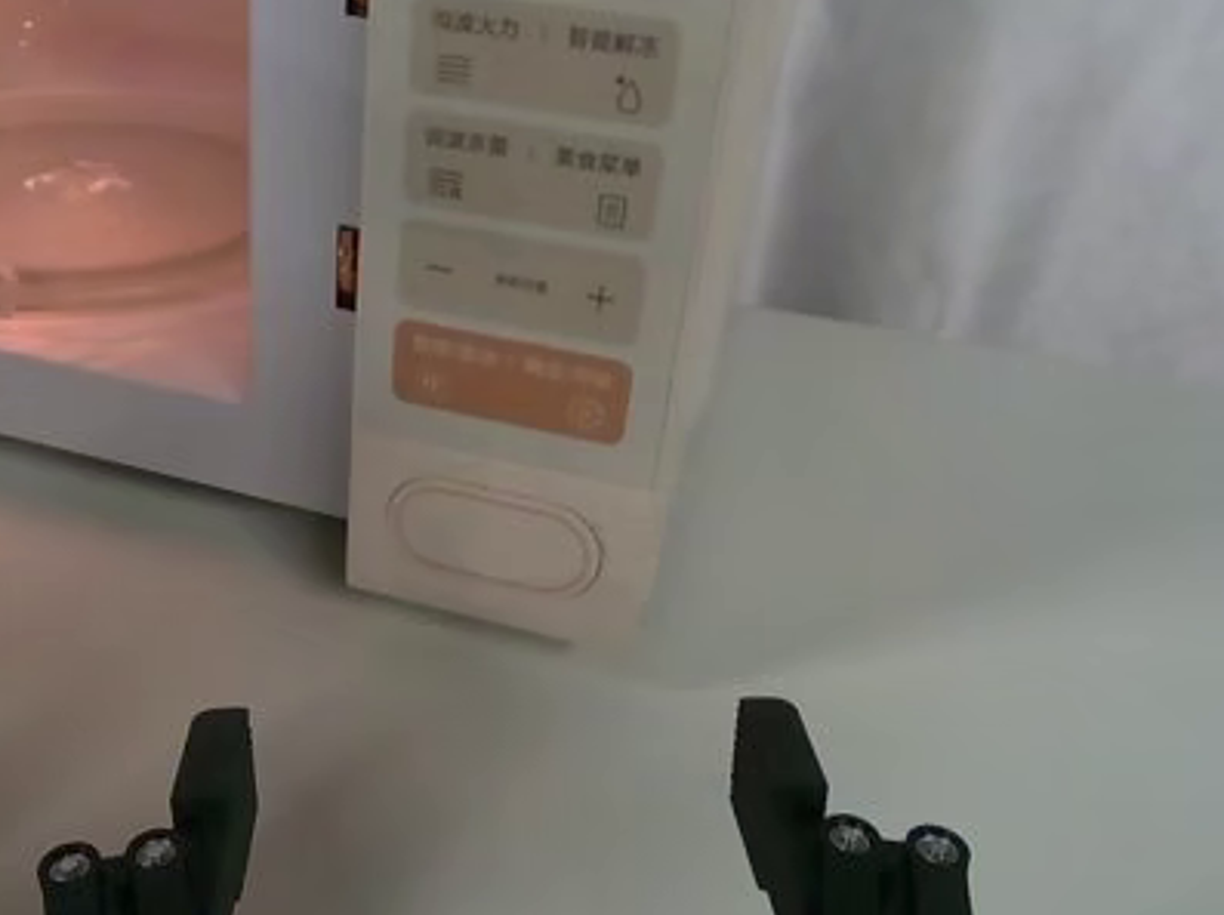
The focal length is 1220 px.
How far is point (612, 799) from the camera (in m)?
0.295
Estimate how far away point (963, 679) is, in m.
0.342
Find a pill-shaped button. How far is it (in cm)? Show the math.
Pixel: (494, 543)
Opposite edges: (386, 509), (601, 563)
Apparent size = √((601 − 386)² + (563 − 509)²) = 222 px
Real size ≈ 5.8 cm
Depth = focal length × real size / apparent size = 1220 × 5.8 / 222 = 31.9 cm
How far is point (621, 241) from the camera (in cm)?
27.0
